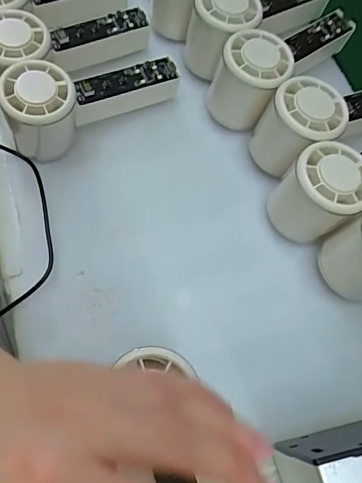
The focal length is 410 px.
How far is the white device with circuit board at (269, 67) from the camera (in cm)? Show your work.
Opposite edges: (214, 121), (340, 9)
Actual size ~ 14.4 cm
Size in the image = sqrt((340 - 214)**2 + (121 - 9)**2) = 169 px
Depth = focal length * actual size / size in the image = 410 * 14.4 / 169 = 34.9 cm
